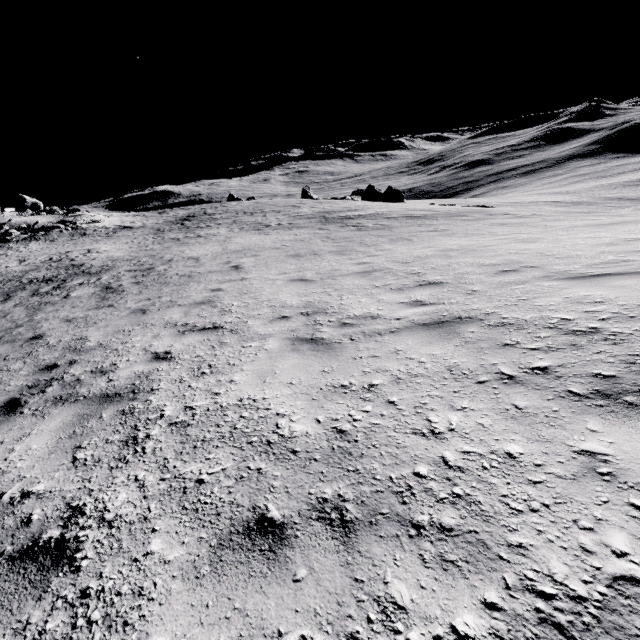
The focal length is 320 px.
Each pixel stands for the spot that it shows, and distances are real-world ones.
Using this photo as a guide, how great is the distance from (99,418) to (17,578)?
5.97 ft

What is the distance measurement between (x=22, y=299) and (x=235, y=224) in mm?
16553

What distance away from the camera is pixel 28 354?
6574 millimetres

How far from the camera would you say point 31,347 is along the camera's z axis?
701 centimetres

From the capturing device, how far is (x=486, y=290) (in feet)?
16.6

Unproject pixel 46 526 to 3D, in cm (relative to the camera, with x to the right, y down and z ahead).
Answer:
(-180, 136, 211)

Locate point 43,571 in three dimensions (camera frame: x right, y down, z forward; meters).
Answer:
(-1.55, 1.41, 1.79)

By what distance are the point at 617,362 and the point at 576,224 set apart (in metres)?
9.80

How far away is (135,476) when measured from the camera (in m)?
2.37

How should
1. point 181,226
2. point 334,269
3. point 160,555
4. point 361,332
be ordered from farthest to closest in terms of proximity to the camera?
1. point 181,226
2. point 334,269
3. point 361,332
4. point 160,555

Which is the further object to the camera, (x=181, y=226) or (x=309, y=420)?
(x=181, y=226)

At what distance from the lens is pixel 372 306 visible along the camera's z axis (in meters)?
5.43

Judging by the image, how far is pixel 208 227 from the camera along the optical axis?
95.0ft

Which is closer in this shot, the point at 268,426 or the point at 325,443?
the point at 325,443

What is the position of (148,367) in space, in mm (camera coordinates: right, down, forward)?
(-2485, 688, 4637)

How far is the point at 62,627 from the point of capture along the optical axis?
4.85 feet

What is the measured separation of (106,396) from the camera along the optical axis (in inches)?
156

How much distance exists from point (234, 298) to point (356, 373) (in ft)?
16.9

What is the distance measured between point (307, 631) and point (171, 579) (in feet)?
2.48

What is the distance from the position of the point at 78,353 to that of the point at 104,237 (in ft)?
123

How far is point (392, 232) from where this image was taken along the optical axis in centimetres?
1450

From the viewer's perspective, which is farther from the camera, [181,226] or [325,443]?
[181,226]

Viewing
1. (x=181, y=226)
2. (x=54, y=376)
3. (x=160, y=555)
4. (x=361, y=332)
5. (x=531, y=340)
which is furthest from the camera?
(x=181, y=226)
